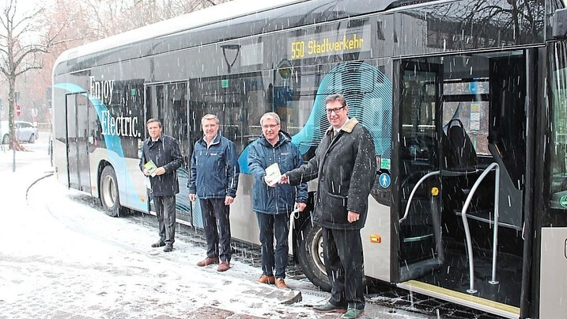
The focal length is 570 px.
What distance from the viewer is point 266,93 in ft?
21.4

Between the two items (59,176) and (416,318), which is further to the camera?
(59,176)

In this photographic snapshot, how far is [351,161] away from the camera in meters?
4.97

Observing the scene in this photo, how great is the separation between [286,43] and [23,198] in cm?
926

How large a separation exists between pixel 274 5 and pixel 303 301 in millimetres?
3251

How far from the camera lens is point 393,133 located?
511 cm

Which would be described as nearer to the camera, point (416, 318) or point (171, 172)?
point (416, 318)

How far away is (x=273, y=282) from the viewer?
20.7 feet

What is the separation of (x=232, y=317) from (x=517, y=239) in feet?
10.8

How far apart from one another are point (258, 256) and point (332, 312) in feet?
8.44

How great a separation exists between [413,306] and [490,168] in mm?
1604

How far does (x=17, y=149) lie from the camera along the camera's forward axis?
32295 millimetres

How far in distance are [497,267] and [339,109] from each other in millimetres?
2523

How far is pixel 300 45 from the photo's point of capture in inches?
237

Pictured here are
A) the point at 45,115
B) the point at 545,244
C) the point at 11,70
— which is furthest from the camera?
the point at 45,115

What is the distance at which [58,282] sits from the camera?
20.6ft

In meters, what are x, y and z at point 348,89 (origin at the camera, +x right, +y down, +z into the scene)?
(0.63, -0.68, 5.51)

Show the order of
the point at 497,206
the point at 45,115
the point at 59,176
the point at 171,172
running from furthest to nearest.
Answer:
1. the point at 45,115
2. the point at 59,176
3. the point at 171,172
4. the point at 497,206

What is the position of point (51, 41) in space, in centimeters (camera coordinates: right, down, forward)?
(-1142, -581, 2813)

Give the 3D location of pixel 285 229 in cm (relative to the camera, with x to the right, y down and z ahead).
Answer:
(3, 75, 608)

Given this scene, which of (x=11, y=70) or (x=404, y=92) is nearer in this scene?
(x=404, y=92)

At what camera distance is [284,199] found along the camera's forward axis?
5.96 metres

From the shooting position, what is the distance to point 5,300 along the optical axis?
5.73 m
